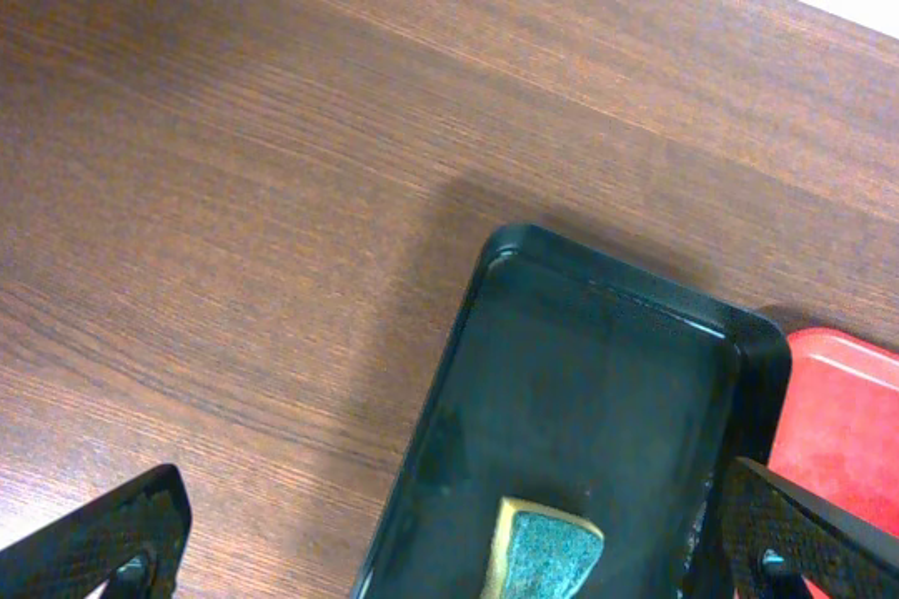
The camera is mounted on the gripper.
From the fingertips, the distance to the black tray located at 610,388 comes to 25 cm.
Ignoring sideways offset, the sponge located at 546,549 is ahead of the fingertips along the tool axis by 13 cm.
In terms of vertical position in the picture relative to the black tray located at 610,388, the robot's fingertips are further down.
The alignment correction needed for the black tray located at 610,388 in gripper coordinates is 9 cm right and 12 cm down.
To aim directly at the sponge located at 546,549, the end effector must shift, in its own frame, down.
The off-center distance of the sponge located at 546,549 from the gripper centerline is 5 cm right.
